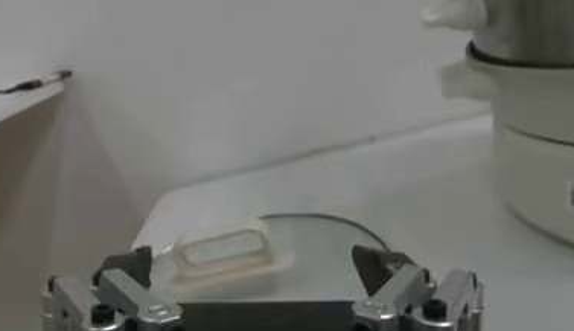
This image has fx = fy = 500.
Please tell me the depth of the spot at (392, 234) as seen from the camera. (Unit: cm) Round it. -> I'd estimate 50 cm.
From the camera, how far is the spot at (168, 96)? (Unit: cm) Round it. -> About 72 cm from the camera.
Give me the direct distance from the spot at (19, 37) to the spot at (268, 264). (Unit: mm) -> It comes to 540 mm.
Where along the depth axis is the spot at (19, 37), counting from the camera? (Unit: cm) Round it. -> 70 cm from the camera.
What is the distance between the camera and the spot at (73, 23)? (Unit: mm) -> It's 688 mm away.
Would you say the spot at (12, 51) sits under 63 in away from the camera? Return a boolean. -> true
